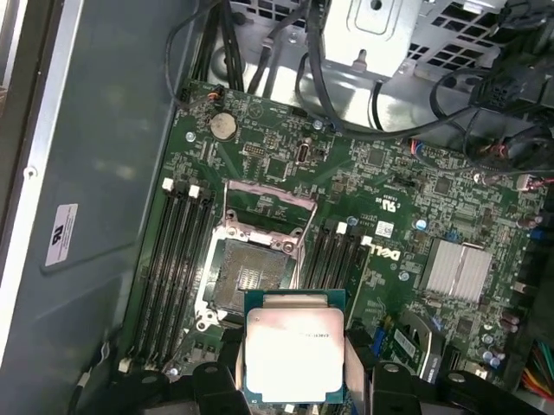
measured distance the motherboard @ (390, 172) to the finned silver heat sink @ (456, 270): 9 centimetres
distance from camera to the socket @ (246, 277): 28 centimetres
the cpu @ (294, 351) camera range: 14 centimetres
the motherboard @ (390, 172) range from camera: 28 centimetres
depth to the finned silver heat sink @ (456, 270): 27 centimetres
direct distance the socket @ (246, 277)–the cpu @ (294, 351): 14 centimetres
pixel (286, 148) observed depth: 27 centimetres
